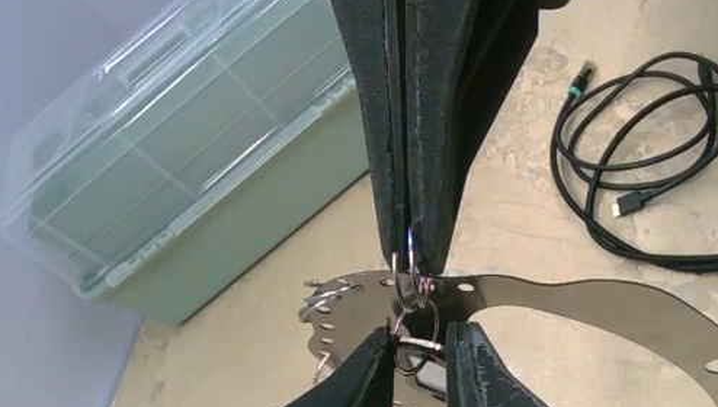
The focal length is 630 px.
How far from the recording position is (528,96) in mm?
624

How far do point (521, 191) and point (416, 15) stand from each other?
1.490 ft

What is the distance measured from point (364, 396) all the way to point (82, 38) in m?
0.890

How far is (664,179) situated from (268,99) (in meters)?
0.365

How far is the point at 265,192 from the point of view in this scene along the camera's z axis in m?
0.656

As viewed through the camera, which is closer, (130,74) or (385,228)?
(385,228)

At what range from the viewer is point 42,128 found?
712mm

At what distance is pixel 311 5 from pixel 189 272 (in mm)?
302

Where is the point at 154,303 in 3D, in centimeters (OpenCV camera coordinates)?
(-21.1, 10.6, 69.4)

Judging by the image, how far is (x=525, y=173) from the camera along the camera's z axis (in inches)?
22.17

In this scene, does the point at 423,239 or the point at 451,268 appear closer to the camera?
the point at 423,239

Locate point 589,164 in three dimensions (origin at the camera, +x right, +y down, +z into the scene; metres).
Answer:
(0.194, -0.033, 0.506)

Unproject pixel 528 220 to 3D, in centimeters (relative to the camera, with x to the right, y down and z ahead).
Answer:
(14.8, 1.4, 53.0)

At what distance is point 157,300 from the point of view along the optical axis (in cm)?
69.3

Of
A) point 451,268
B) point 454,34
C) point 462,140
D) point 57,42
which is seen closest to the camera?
point 454,34

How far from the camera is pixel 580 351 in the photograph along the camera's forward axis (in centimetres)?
43.0

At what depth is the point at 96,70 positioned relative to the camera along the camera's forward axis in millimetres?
732

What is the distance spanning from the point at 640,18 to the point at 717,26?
0.084 m

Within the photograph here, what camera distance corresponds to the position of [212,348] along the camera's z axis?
68.2 centimetres

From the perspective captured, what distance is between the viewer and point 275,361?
613 mm

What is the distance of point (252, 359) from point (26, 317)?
0.265 m

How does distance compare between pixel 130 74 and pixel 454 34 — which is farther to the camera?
pixel 130 74

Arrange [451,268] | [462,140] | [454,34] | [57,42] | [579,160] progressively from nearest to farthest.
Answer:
[454,34] < [462,140] < [579,160] < [451,268] < [57,42]
